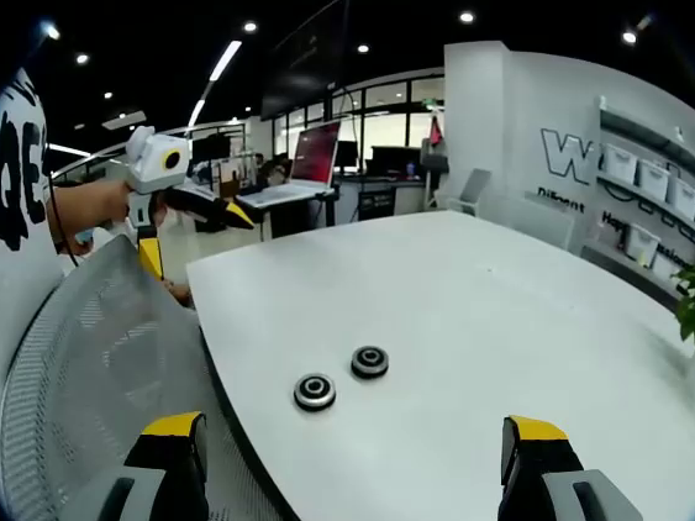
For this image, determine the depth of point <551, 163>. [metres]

1.621 m

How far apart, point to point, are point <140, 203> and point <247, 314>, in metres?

0.236 m

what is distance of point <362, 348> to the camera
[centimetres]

29.5 cm

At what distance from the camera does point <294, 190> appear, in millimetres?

851 mm

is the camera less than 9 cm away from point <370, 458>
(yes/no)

No

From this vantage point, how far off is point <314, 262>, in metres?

0.564 m

